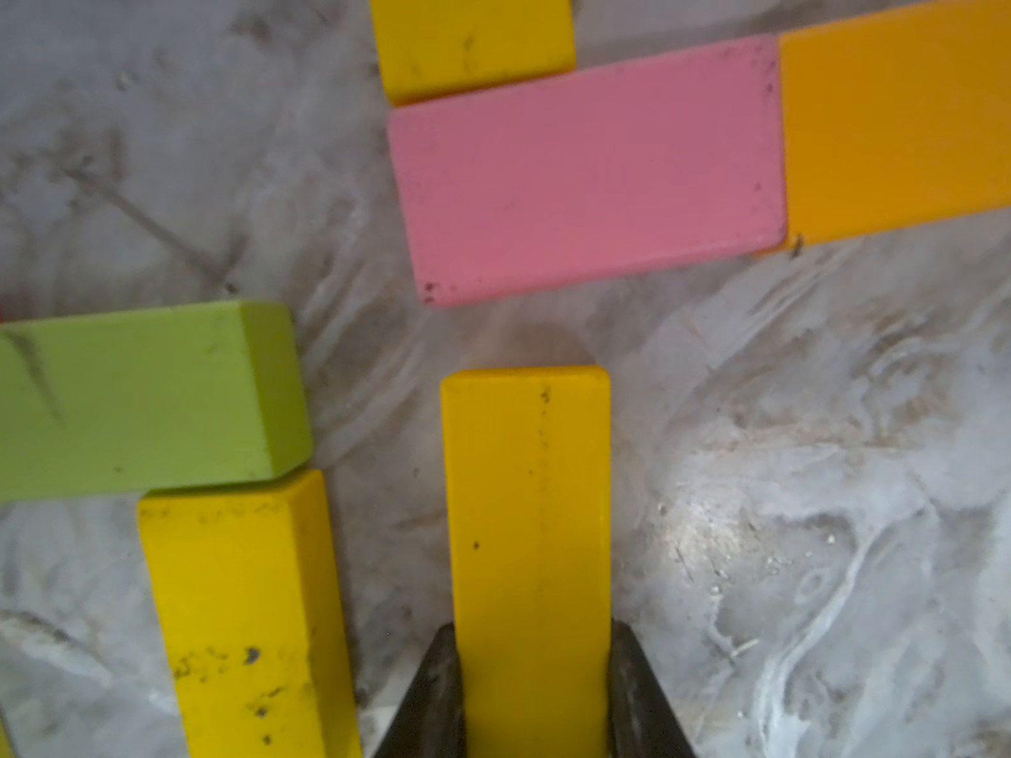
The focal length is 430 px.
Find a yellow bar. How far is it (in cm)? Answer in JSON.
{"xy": [527, 508], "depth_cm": 7.6}
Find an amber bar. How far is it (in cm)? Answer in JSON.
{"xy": [963, 121], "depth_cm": 6.7}
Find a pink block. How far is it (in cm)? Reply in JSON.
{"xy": [587, 174], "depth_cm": 6.8}
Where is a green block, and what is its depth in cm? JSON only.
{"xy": [113, 401], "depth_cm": 7.6}
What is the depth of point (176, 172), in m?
0.083
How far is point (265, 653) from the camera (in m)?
0.085
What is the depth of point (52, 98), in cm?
8.1
